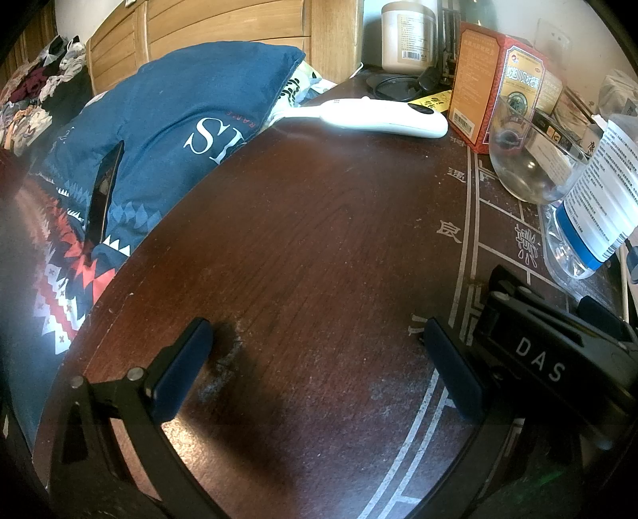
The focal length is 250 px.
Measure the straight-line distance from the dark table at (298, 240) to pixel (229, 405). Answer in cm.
My estimate is 10.2 centimetres.
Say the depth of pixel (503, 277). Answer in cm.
I'd say 11.5 centimetres.
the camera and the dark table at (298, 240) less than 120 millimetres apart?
nope
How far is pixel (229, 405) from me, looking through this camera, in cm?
Its depth is about 9.6 centimetres.
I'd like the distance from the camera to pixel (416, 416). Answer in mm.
That's 92 millimetres.
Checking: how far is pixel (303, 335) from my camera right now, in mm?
117 millimetres, roughly.
